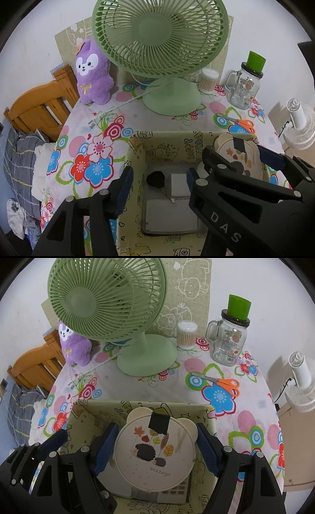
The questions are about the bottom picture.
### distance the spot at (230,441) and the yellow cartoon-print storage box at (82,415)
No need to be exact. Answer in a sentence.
The spot at (230,441) and the yellow cartoon-print storage box at (82,415) sit about 26 centimetres from each other.

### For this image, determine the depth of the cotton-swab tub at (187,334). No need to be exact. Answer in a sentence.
From the viewpoint of this photo, the cotton-swab tub at (187,334) is 29 centimetres away.

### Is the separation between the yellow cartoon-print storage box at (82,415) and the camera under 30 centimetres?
yes

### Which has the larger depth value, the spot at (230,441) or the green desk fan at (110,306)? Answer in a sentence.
Comparing how far the spot at (230,441) and the green desk fan at (110,306) are from the camera, the farther is the spot at (230,441).

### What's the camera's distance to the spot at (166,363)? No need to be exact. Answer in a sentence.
The spot at (166,363) lies at roughly 30 centimetres from the camera.

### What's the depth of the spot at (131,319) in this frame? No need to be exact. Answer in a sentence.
The estimated depth of the spot at (131,319) from the camera is 14 centimetres.

